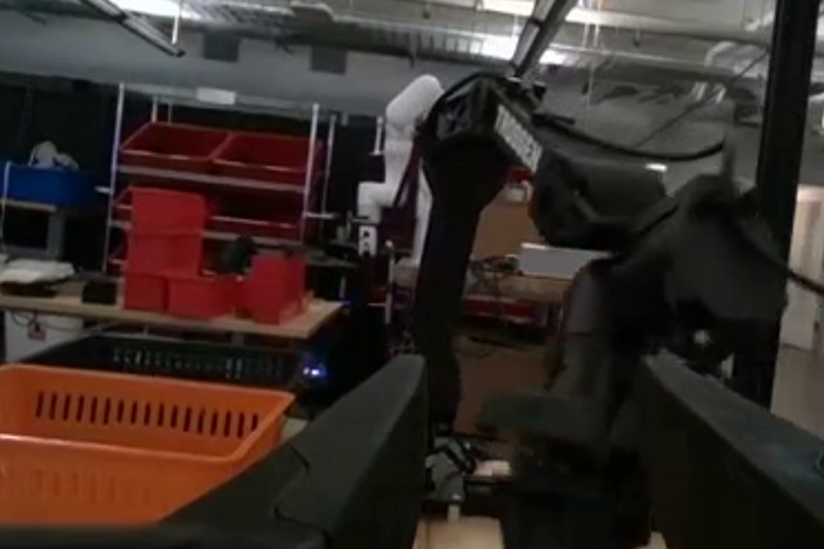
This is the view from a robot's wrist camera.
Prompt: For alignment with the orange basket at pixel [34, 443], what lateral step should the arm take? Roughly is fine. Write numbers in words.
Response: left eight inches

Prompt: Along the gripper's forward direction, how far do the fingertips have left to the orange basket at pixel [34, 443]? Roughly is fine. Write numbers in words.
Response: seven inches

